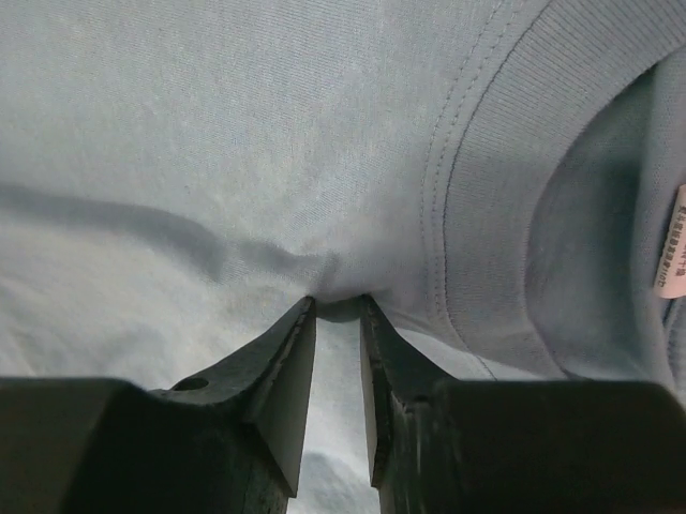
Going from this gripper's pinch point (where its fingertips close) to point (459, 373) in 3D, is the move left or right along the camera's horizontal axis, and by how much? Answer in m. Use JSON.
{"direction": "right", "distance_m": 0.044}

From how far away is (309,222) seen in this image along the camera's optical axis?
134mm

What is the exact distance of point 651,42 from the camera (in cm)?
8.0

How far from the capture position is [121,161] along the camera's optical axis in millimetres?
147

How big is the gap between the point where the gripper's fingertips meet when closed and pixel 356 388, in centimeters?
4.5

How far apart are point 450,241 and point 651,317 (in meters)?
0.056

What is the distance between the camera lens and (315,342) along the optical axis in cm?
16.1

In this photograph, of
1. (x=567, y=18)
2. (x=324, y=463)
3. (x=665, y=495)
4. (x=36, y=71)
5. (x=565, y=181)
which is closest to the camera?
(x=665, y=495)

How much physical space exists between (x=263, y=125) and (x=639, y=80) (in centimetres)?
9.1

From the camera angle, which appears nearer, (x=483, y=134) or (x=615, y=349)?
(x=483, y=134)

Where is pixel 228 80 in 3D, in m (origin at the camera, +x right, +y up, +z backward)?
(-0.034, 0.048, -0.116)

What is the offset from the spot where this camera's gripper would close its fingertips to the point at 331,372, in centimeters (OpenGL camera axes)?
(-0.3, -3.0, -2.5)

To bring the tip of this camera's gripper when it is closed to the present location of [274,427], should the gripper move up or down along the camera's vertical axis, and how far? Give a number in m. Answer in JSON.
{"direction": "down", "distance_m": 0.017}

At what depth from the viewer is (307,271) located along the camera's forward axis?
0.145 m

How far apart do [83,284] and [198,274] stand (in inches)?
2.99

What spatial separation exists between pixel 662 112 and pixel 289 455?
116mm

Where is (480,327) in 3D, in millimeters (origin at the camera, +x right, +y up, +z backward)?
(41, -23, -134)

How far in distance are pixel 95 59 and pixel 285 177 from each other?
0.068 m

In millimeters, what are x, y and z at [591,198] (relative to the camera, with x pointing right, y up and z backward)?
(59, 14, -102)

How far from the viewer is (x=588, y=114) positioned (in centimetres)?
9.1

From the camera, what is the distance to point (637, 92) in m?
0.087

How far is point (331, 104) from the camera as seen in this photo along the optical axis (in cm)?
11.0

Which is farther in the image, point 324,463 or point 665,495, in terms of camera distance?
point 324,463

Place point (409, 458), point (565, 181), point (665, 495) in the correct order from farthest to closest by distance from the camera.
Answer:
1. point (565, 181)
2. point (409, 458)
3. point (665, 495)

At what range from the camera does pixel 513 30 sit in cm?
8.6

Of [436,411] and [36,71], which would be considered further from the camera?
[36,71]

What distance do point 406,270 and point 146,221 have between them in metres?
0.101
